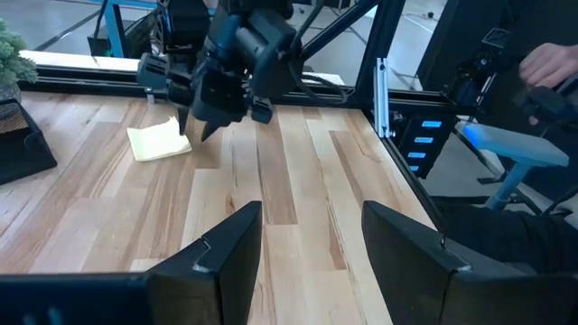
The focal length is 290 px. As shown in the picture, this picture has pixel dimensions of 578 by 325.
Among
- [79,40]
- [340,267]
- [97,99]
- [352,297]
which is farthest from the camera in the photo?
[79,40]

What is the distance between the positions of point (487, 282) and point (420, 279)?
0.067 feet

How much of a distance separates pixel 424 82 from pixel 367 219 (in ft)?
10.613

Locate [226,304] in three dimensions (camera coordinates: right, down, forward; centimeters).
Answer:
(-1.4, 3.0, 6.2)

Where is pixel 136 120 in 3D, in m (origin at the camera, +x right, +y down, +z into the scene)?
(-0.263, -0.076, 0.496)

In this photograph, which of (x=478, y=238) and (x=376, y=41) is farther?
(x=478, y=238)

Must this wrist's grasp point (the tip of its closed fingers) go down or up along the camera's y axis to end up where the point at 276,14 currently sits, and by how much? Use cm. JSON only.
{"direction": "up", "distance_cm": 19.0}

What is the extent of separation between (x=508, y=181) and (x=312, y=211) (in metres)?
0.734

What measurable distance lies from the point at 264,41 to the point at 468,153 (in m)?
2.354

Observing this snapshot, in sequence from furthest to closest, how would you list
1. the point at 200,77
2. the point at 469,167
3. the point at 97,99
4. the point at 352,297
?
the point at 469,167, the point at 97,99, the point at 200,77, the point at 352,297

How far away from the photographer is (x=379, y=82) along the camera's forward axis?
1.860ft

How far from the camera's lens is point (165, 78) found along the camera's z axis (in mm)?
417

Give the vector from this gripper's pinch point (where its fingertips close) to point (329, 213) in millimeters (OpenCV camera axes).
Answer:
(40, 45, 274)

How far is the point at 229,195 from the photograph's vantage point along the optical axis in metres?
0.386

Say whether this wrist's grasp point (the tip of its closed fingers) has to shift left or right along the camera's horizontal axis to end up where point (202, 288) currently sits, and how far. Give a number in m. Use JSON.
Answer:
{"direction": "left", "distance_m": 0.025}

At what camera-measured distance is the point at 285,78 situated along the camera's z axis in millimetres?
361

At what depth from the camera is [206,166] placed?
1.397ft

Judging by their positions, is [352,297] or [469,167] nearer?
[352,297]

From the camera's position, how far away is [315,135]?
1.735ft

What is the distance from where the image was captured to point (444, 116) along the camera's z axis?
2.191 ft

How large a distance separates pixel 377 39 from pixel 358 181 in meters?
0.287

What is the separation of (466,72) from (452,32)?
7.858ft

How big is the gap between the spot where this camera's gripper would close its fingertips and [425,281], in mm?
48

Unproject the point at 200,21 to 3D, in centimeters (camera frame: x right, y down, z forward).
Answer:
(-15.3, -24.4, 49.3)

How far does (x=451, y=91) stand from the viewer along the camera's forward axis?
68.5cm

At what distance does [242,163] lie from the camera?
44.0 centimetres

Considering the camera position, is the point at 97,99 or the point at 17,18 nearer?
the point at 97,99
